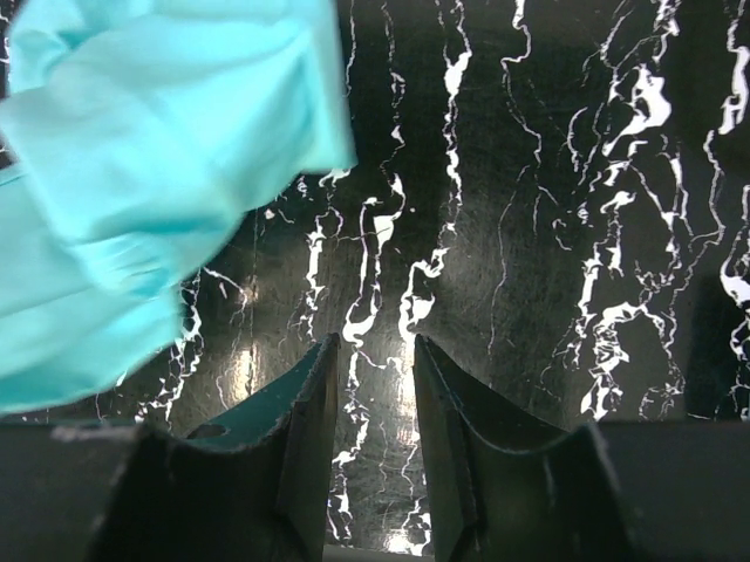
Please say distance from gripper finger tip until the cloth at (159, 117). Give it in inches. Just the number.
5.2
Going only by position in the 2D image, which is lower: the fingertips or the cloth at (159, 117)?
the fingertips
